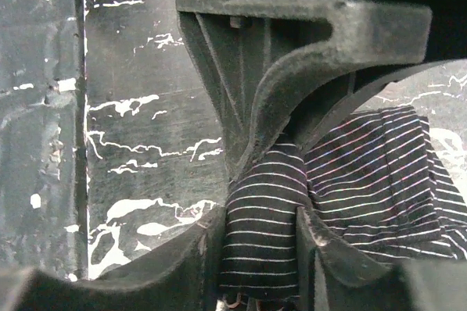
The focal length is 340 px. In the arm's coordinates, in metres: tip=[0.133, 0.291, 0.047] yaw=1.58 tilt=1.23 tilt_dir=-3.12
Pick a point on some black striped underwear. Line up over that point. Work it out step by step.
Black striped underwear: pixel (372, 180)
Going straight down, the gripper lands at: (259, 213)
Error right in the image ≈ 0.055 m
Error up in the image ≈ 0.019 m
Image right, in the arm's axes = (cos(yaw), sin(yaw)) = (cos(1.58), sin(1.58)) = (-0.009, 1.000)
Image up, in the arm's axes = (-sin(yaw), cos(yaw)) = (-1.000, -0.009)
Move = error right × image right + error up × image up = 0.055 × (-0.009, 1.000) + 0.019 × (-1.000, -0.009) = (-0.019, 0.055) m
Target = tip + move = (0.133, 0.291) + (-0.019, 0.055) = (0.114, 0.346) m
Length of the move = √((-0.019)² + 0.055²) = 0.058 m
Lined up already (within 0.02 m)? 0.058 ≥ 0.02, so no
